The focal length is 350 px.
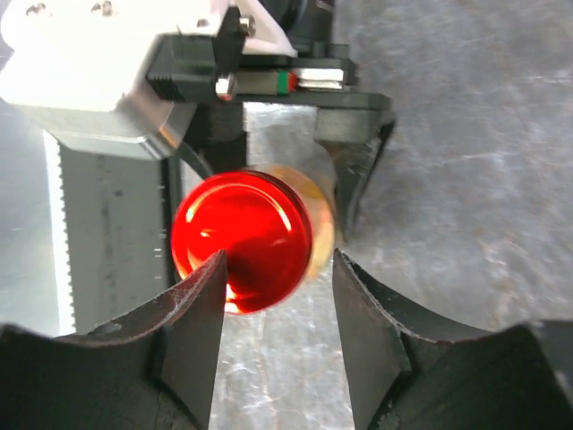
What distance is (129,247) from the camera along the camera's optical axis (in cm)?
33.0

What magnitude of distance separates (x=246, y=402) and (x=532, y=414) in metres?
0.316

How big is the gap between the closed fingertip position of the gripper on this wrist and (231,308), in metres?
0.030

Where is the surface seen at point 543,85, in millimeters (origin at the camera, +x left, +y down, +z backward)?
(-169, -85, -226)

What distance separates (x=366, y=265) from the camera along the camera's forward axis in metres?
0.269

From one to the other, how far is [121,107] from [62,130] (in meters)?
0.029

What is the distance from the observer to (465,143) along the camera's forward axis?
0.242 metres

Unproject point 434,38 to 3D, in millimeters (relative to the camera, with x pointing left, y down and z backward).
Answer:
(-104, -123, -242)

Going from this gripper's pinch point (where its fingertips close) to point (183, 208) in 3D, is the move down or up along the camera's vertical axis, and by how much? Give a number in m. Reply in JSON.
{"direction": "up", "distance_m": 0.024}

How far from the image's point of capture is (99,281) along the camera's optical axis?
1.121ft

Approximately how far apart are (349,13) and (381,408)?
10.41 inches

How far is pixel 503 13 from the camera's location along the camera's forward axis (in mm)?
229

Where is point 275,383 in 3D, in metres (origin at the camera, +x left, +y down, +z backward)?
(0.008, 0.145, -0.300)

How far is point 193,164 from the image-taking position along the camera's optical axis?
19.7cm

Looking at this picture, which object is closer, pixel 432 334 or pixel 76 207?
pixel 432 334

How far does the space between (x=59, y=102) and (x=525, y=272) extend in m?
0.277

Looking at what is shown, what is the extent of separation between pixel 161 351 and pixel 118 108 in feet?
0.172

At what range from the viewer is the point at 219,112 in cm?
20.2

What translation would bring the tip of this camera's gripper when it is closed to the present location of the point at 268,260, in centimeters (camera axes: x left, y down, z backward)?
(0.5, -0.2, 0.0)

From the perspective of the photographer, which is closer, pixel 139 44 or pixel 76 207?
pixel 139 44

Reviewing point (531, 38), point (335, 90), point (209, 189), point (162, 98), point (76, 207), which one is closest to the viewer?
point (162, 98)

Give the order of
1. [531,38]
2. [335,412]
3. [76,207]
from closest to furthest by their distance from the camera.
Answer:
[531,38] < [335,412] < [76,207]

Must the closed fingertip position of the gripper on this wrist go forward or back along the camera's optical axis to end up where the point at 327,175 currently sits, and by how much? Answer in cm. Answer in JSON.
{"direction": "forward", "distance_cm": 12.3}

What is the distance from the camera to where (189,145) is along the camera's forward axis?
17.9 cm

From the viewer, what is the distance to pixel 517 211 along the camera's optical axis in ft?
0.776

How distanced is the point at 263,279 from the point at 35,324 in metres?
0.356

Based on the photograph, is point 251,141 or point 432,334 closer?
point 432,334
